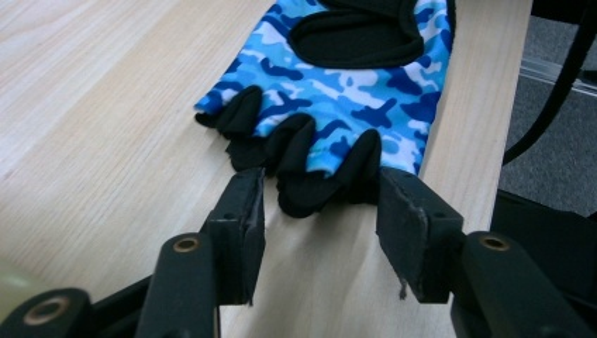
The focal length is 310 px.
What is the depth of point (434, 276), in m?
0.071
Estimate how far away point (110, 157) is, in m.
0.134
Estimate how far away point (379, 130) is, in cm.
11.1
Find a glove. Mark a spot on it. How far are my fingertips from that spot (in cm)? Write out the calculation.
Where the fingertips would meet: at (324, 189), depth: about 11.4 cm
Glove: at (320, 103), depth: about 11.4 cm
Forward = object depth - fingertip depth = 11.4 - 11.4 = 0.0 cm
Right of the fingertips: about -0.2 cm
Down from the fingertips: about -3.2 cm
Distance = sqrt(forward^2 + right^2 + down^2) = sqrt(0.0^2 + (-0.2)^2 + (-3.2)^2) = 3.2 cm
